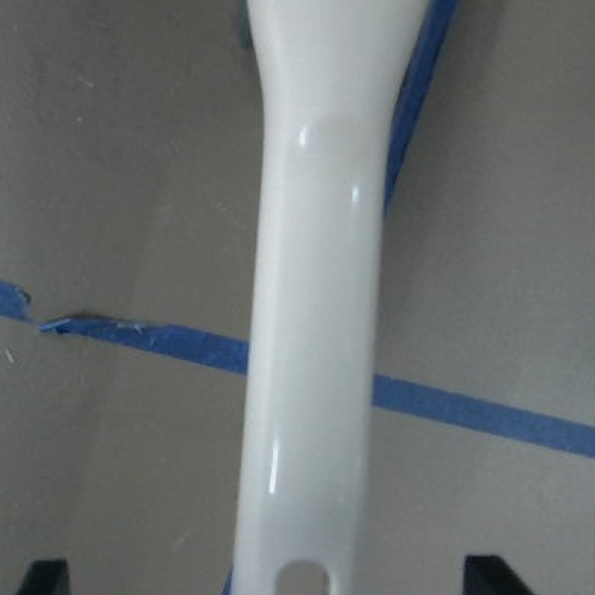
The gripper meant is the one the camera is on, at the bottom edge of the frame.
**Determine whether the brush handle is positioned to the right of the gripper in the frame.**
yes

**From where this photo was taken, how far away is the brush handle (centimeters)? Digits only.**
12.6

